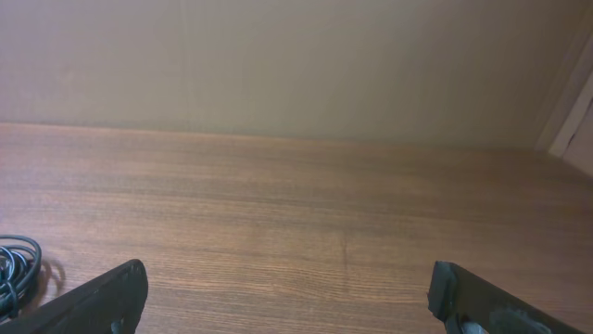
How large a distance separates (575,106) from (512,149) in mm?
132

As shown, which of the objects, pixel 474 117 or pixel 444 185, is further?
pixel 474 117

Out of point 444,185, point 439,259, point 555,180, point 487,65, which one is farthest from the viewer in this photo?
point 487,65

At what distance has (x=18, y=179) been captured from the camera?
0.443 metres

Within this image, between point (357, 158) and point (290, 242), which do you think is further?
point (357, 158)

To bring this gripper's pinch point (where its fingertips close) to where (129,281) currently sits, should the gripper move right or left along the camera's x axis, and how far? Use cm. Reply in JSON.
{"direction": "left", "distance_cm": 4.6}

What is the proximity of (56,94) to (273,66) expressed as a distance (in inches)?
17.69

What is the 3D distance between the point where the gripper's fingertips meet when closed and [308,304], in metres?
0.209

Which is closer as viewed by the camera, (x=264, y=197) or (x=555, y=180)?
(x=264, y=197)

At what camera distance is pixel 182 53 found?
1.848 ft

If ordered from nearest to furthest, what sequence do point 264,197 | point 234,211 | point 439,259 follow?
point 439,259 → point 234,211 → point 264,197

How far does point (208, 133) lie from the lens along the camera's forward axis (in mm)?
623

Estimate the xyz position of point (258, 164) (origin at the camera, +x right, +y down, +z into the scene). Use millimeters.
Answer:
(-61, -2, 515)

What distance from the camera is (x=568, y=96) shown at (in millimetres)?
582

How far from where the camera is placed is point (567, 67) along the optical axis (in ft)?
1.830

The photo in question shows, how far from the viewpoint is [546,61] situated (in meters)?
0.555

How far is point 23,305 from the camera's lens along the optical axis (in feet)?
0.870

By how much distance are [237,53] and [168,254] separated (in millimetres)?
388

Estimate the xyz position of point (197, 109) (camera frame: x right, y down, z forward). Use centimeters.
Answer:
(-19.7, -11.5, 61.7)

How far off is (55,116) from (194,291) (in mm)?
582

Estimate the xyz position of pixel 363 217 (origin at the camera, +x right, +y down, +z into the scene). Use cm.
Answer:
(9.3, 6.9, 40.1)

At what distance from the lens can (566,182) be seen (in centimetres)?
51.3

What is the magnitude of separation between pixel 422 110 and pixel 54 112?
2.511 feet

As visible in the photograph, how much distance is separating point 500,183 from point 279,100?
0.421 metres

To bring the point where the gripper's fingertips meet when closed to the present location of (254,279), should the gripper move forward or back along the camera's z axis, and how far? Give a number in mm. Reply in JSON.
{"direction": "forward", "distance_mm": 209}

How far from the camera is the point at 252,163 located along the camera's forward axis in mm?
518

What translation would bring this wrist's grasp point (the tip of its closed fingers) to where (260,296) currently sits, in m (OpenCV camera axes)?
(-0.031, 0.090, 0.192)
